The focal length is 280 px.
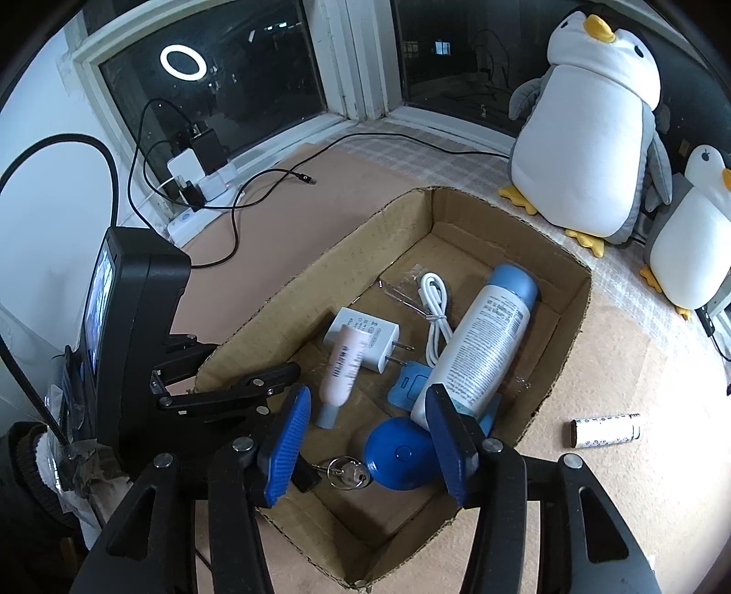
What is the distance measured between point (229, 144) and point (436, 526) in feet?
1.873

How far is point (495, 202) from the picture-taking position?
30.3 cm

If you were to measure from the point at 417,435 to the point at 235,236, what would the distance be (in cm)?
31.1

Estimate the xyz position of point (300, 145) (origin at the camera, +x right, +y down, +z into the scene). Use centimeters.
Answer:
(-12.0, -31.0, 43.2)

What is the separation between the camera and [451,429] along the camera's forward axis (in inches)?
3.32

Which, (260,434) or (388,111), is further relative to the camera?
(388,111)

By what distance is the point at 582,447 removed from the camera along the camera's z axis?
0.511ft

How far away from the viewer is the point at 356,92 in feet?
1.377

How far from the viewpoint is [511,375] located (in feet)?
0.626

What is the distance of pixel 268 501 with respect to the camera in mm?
63

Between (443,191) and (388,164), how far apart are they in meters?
0.185

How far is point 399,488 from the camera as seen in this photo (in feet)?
0.497

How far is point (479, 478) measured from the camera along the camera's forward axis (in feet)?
0.221

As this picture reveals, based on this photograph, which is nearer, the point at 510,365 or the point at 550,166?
the point at 510,365

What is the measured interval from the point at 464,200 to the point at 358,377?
0.566 feet

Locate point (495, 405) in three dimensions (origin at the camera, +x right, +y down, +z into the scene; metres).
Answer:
(0.089, 0.061, 0.176)

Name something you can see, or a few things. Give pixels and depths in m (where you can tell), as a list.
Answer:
- pink tube (345, 365): 0.180 m
- blue cap (514, 284): 0.193 m
- white cable (434, 301)
- blue round tape measure (397, 452): 0.163 m
- cardboard box (319, 273): 0.203 m
- small white tube (605, 430)

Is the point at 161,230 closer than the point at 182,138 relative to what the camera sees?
No
